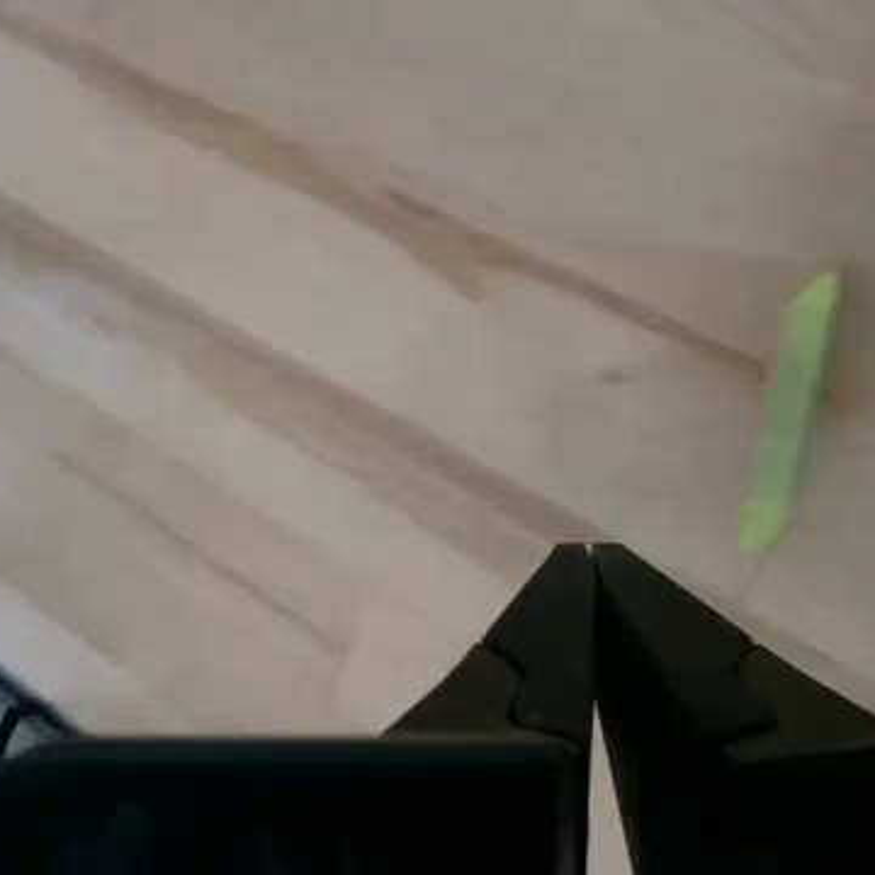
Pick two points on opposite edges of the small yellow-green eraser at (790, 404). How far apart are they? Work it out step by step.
True size ≈ 5.2 cm
Edges: (760, 548), (817, 277)
Size in pixels = √((817 - 760)² + (548 - 277)²) = 277 px
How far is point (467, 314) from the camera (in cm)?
16.3
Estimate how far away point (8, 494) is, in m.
0.263
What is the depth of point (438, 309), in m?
0.166
